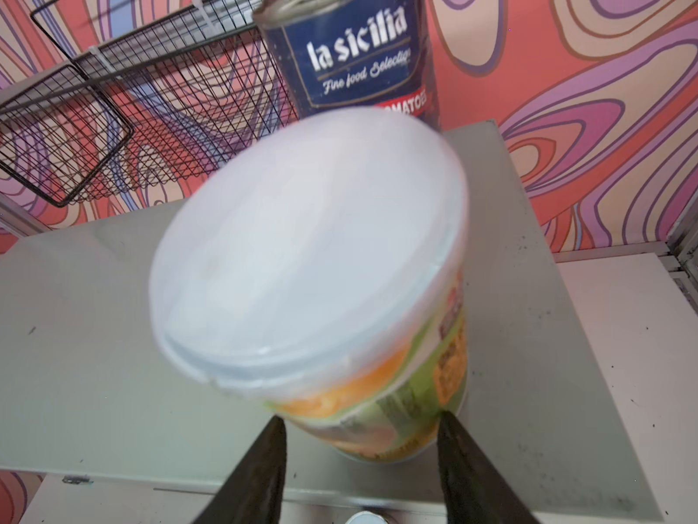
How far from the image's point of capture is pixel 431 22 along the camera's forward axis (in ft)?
1.052

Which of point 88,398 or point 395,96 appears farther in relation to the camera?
point 88,398

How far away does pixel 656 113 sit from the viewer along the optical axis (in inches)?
13.78

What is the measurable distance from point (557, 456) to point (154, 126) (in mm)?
580

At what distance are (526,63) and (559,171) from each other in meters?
0.164

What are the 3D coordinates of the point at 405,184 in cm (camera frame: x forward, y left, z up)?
(6.1, -1.2, 1.5)

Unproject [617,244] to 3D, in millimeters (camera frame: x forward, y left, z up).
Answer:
(500, -471, 28)

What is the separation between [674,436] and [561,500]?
0.417 m

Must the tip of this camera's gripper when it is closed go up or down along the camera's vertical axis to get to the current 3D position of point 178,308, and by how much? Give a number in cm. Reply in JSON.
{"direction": "up", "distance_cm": 4.1}

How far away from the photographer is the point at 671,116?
35.0cm

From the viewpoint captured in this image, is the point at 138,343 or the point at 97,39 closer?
the point at 138,343

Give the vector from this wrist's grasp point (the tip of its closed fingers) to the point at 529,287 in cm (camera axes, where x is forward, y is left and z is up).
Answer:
(3.3, -7.9, 4.0)

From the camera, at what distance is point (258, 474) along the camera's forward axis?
70 mm

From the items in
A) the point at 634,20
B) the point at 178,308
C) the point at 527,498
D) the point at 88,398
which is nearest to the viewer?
the point at 178,308

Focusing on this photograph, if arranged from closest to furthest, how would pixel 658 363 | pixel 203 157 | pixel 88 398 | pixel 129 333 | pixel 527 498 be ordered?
pixel 527 498
pixel 88 398
pixel 129 333
pixel 658 363
pixel 203 157

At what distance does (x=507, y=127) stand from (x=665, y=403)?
377mm

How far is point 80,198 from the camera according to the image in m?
0.596

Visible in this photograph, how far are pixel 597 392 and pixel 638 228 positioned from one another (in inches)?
21.68

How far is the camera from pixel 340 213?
6.2 centimetres

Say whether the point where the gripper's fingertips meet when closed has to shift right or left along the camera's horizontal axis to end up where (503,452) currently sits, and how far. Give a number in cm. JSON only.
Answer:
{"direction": "right", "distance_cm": 5.1}

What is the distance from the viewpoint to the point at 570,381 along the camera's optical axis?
103 millimetres

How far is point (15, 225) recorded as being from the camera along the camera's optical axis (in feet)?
2.055

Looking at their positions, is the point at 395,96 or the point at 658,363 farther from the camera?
the point at 658,363

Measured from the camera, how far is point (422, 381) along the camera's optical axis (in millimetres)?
69

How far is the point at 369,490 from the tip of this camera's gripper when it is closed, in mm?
28

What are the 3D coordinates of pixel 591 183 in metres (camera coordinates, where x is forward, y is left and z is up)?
(0.427, -0.363, 0.109)

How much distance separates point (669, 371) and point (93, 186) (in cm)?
95.7
